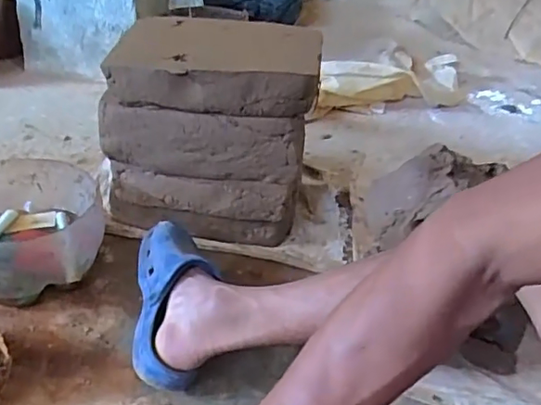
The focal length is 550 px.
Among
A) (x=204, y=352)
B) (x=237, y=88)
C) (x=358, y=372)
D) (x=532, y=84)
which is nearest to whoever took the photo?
(x=358, y=372)

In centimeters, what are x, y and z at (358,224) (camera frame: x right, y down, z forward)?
(15.5, 4.0, 100.7)

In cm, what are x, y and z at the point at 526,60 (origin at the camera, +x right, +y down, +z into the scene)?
(89.6, -50.3, 202.7)

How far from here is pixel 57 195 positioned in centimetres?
89.9

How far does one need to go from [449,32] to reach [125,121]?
173.5cm

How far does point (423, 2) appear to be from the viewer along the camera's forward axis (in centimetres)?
258.5

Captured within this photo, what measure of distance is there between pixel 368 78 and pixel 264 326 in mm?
966

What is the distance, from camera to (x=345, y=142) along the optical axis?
1302mm

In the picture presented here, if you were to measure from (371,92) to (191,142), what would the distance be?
2.610 ft

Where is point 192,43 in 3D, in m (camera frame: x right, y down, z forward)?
(-0.121, -0.245, 0.830)

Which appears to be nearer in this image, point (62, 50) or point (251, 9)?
point (62, 50)

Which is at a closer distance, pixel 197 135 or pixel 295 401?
pixel 295 401

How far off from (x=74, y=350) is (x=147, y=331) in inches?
4.91

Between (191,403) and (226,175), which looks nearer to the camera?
(191,403)

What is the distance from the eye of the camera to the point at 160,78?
740 mm

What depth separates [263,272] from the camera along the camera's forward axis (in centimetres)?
86.7

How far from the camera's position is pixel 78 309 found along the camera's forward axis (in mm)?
757

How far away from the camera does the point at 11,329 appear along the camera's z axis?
704 mm

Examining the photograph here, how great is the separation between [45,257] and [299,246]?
410 millimetres

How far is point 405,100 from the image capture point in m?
1.509

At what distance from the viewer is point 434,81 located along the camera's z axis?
1.705 meters

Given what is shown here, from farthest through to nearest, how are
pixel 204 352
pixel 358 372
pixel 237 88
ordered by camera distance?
pixel 237 88, pixel 204 352, pixel 358 372

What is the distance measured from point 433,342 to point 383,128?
1039 millimetres
